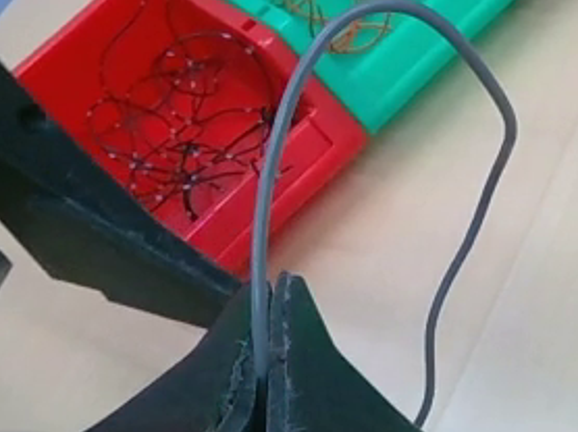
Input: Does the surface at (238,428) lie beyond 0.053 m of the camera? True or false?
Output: True
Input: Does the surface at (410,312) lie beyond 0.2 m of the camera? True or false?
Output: True
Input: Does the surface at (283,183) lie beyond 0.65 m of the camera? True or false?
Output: False
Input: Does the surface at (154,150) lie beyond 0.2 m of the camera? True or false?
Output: True
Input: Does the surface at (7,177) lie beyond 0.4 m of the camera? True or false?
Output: False
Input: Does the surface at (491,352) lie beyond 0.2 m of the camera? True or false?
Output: True
